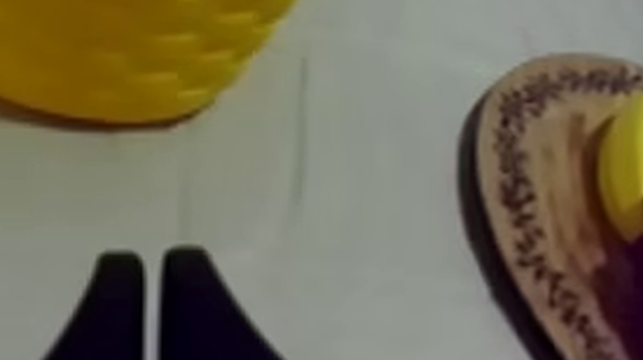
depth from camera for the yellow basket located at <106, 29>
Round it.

~0.35 m.

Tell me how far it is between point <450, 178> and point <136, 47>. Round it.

~0.19 m.

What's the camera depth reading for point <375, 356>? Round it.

~0.37 m.

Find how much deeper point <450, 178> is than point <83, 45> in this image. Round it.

~0.12 m.

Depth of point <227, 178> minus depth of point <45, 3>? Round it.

~0.08 m.

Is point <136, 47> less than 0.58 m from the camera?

Yes.

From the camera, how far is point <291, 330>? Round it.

~0.36 m.

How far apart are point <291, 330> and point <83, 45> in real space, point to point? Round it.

~0.14 m.

